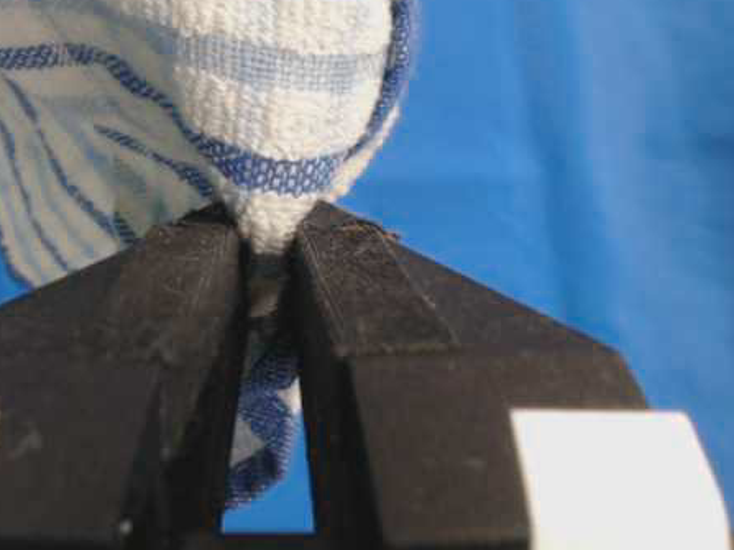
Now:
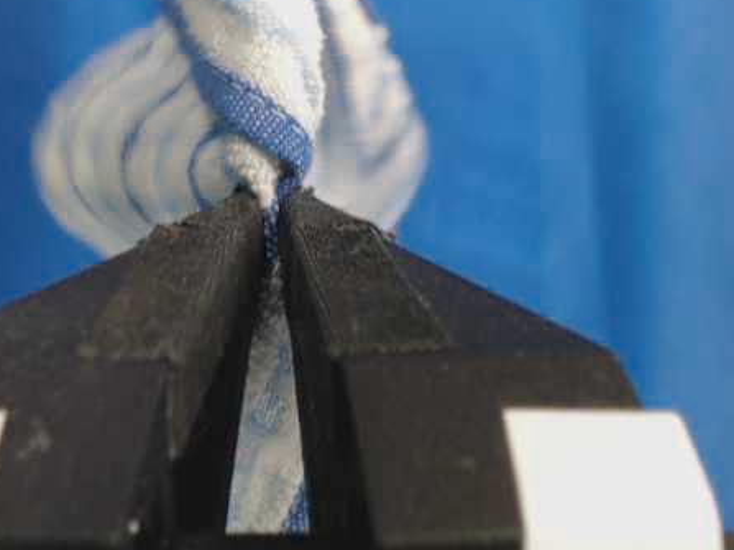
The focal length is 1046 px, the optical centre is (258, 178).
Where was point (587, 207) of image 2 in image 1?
hidden
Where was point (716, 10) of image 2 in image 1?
[650, 282]
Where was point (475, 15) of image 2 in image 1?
hidden
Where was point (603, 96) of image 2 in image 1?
hidden
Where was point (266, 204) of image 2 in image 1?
moved
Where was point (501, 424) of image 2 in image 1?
on the gripper
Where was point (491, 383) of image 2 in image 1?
on the gripper
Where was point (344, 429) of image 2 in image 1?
on the gripper
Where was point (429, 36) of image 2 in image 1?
hidden
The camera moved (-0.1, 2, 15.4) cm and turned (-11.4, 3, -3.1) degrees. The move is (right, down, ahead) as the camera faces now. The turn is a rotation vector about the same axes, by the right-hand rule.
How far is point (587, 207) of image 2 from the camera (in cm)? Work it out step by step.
Match in image 1: hidden, so can't triangulate
Depth: about 38.4 cm
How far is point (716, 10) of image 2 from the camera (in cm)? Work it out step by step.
Match in image 1: (650, 282)
Lens distortion: small
Without the rotation = (650, 282) rotated by (11.4, -3, 3.1) degrees = (587, 92)
Parallax in x = 587 - 716 = -129 px
Pixels from centre = 587 - 258 = 329 px
Depth = (focal length * move right - pixels from centre * move ahead) / parallax = (1046 * (-0.1) - 329 * 15.4) / (-129) = (-104.6 - 5066.6) / (-129) = -5171.2 / (-129) = 40.1 cm
